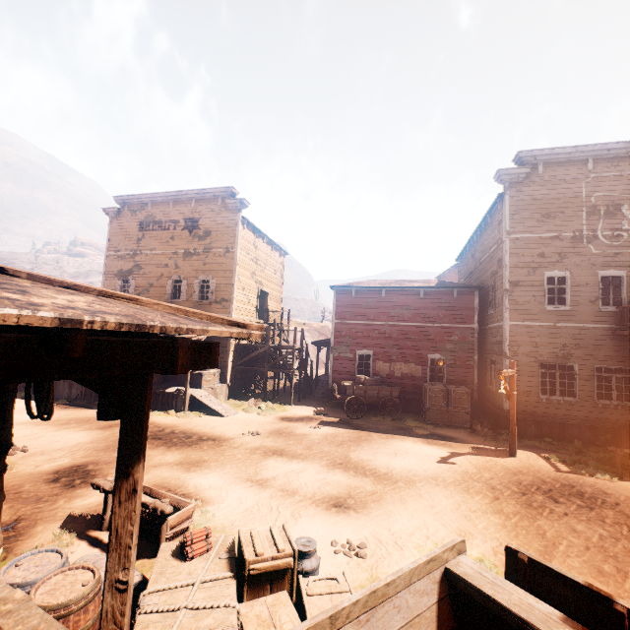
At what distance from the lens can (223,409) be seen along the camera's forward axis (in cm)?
1512

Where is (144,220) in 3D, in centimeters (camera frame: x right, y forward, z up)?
(-1146, 2114, 631)

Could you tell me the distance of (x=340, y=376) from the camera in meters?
18.8

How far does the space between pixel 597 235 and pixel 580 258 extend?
1.18m

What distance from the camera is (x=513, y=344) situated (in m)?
14.1

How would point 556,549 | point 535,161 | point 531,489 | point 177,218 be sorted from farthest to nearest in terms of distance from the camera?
1. point 177,218
2. point 535,161
3. point 531,489
4. point 556,549

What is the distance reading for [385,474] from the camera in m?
9.09

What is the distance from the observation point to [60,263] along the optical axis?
2739 inches

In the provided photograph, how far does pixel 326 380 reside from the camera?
2294 cm

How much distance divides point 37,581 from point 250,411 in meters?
12.3

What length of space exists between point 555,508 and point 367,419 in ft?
28.2

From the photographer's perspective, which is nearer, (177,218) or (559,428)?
(559,428)

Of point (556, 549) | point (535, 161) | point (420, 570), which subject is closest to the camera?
point (420, 570)

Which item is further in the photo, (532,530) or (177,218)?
(177,218)

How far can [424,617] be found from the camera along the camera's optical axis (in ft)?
9.60

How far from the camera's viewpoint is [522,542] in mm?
6188

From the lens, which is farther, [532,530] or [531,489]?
[531,489]

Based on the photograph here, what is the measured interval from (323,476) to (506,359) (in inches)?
400

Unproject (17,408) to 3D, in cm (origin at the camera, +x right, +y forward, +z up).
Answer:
(-1343, 1421, -420)

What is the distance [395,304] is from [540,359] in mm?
7397

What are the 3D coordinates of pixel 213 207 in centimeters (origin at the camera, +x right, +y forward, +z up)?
(-642, 1984, 679)

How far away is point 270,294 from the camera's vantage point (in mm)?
24156

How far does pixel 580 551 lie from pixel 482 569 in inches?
192
